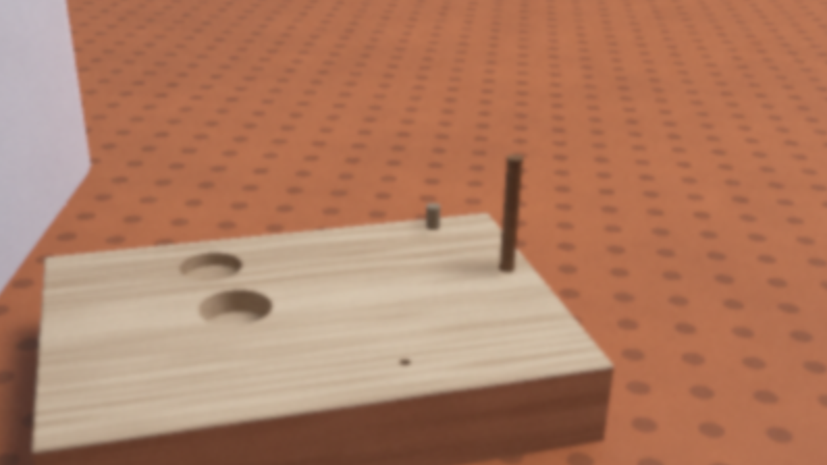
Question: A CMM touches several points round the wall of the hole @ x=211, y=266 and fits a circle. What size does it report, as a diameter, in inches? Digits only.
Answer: 1

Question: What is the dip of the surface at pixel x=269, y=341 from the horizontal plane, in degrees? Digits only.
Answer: 0

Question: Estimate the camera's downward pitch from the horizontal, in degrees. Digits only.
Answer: 25

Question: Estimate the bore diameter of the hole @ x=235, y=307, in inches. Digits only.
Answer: 1

